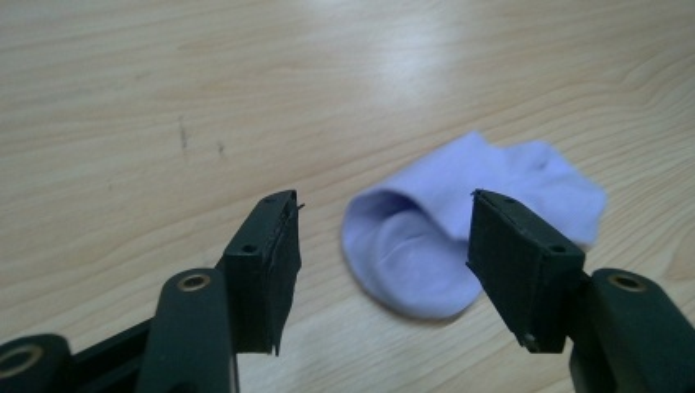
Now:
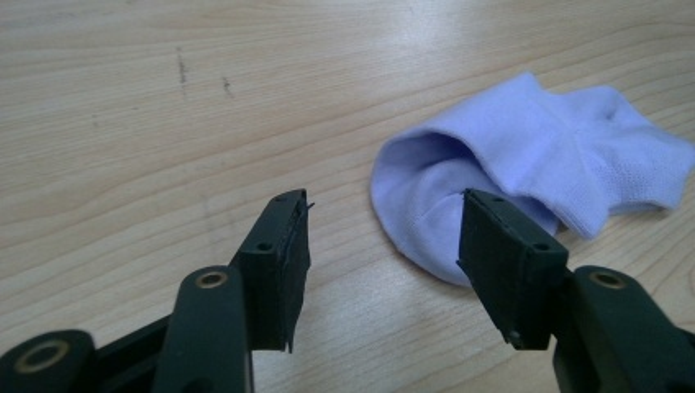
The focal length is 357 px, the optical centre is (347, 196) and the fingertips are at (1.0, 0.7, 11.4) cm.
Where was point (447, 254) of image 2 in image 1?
[405, 290]
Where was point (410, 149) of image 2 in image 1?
[373, 202]
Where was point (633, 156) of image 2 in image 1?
[555, 202]
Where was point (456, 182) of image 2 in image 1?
[411, 229]
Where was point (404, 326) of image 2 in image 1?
[369, 351]
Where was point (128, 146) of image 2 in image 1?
[139, 205]
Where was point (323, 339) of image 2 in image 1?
[303, 365]
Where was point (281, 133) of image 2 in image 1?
[267, 190]
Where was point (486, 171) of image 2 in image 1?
[432, 221]
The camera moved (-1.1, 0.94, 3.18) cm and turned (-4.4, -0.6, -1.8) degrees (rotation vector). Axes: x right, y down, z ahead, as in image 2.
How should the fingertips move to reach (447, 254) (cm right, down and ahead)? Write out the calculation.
Match in image 1: (405, 290)
Lens distortion: small
Corrected for the turn = (405, 290) rotated by (4.4, 0.6, 1.8) degrees = (405, 263)
Disparity in x = 405 − 447 = -42 px
Pixels from centre = 405 − 347 = 58 px
Depth = (focal length × move right − pixels from centre × move ahead) ÷ disparity = (357 × (-1.1) − 58 × 3.18) ÷ (-42) = (-392.7 − 184.44) ÷ (-42) = -577.14 ÷ (-42) = 13.7 cm
Right of the camera = (x − centre x) × depth ÷ focal length = (447 − 347) × 13.7 ÷ 357 = 3.8 cm
Down from the camera = (y − centre y) × depth ÷ focal length = (254 − 196) × 13.7 ÷ 357 = 2.2 cm
From the fingertips = (right, down, depth) − fingertips = (3.8, 2.2, 13.7) − (1.0, 0.7, 11.4) = (2.8, 1.5, 2.3) cm
Would the fingertips close on that exact spot? no
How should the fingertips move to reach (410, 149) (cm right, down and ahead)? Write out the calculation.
Match in image 1: (373, 202)
Lens distortion: small
Corrected for the turn = (373, 202) rotated by (4.4, 0.6, 1.8) degrees = (377, 175)
Disparity in x = 377 − 410 = -33 px
Pixels from centre = 377 − 347 = 30 px
Depth = (focal length × move right − pixels from centre × move ahead) ÷ disparity = (357 × (-1.1) − 30 × 3.18) ÷ (-33) = (-392.7 − 95.4) ÷ (-33) = -488.1 ÷ (-33) = 14.8 cm
Right of the camera = (x − centre x) × depth ÷ focal length = (410 − 347) × 14.8 ÷ 357 = 2.6 cm
Down from the camera = (y − centre y) × depth ÷ focal length = (149 − 196) × 14.8 ÷ 357 = -1.9 cm
From the fingertips = (right, down, depth) − fingertips = (2.6, -1.9, 14.8) − (1.0, 0.7, 11.4) = (1.6, -2.6, 3.4) cm
Would the fingertips close on that exact spot? no
